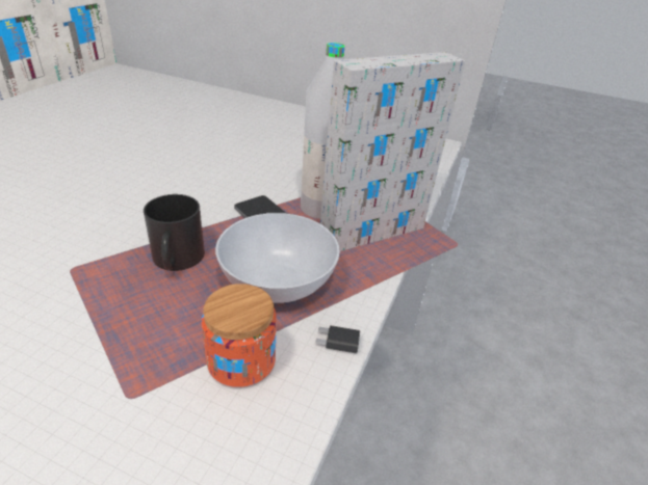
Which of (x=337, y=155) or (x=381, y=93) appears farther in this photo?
(x=337, y=155)

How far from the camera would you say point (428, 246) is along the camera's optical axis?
848 millimetres

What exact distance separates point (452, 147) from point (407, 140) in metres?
0.52

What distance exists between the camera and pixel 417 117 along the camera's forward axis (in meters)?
0.72

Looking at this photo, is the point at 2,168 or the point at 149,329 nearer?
the point at 149,329

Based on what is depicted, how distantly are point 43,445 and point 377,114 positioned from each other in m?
0.59

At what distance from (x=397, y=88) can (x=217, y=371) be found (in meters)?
0.47

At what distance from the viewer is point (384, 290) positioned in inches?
29.25

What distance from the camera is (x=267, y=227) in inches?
30.52

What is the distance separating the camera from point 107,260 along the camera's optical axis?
0.75 meters

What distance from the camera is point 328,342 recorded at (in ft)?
2.06

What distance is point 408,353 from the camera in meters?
1.63

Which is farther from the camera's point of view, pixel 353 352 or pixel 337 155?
pixel 337 155

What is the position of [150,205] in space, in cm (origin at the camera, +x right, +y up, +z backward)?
(-27.7, 6.0, -73.1)

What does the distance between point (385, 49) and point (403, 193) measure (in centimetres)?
57.1

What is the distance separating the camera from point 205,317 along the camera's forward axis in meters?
0.53

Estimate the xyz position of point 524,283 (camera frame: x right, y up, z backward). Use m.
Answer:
(0.877, -0.177, -2.000)
